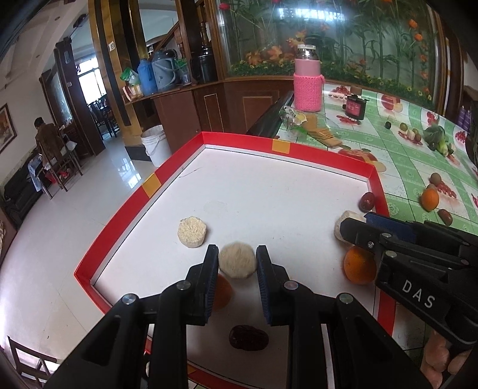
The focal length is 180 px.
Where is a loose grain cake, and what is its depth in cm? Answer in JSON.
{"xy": [192, 232], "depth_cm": 15.6}
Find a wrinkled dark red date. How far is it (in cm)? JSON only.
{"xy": [248, 337], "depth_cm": 9.6}
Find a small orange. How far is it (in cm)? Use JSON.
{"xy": [223, 295], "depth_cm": 11.6}
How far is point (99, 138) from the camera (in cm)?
254.4
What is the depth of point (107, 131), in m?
3.18
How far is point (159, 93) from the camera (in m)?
1.19
